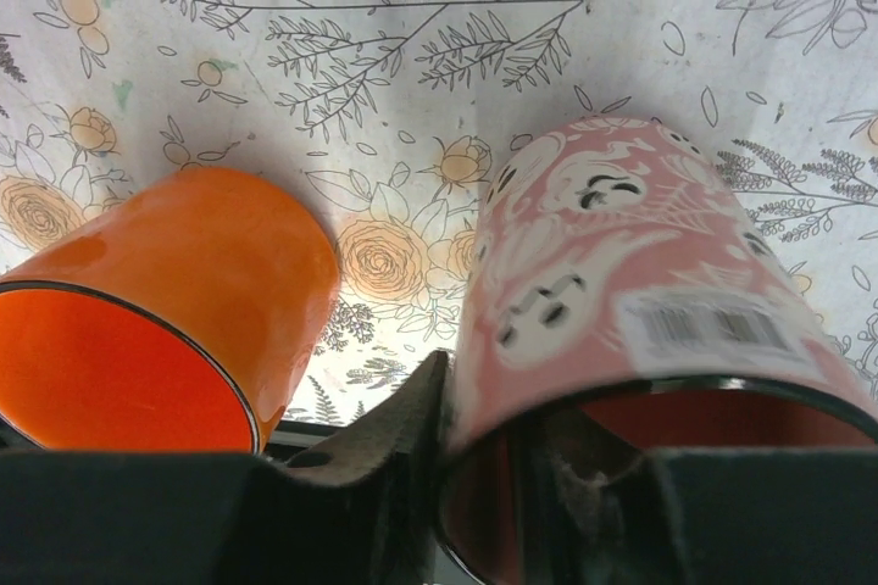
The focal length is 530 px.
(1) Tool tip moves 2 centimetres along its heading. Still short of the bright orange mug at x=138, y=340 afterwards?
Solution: Yes
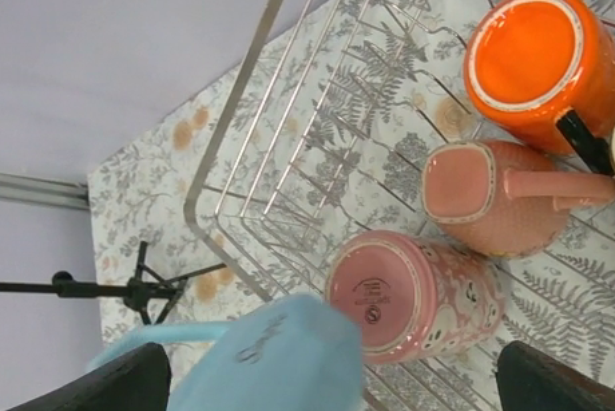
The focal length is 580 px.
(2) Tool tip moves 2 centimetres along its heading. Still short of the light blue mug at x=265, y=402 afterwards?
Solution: Yes
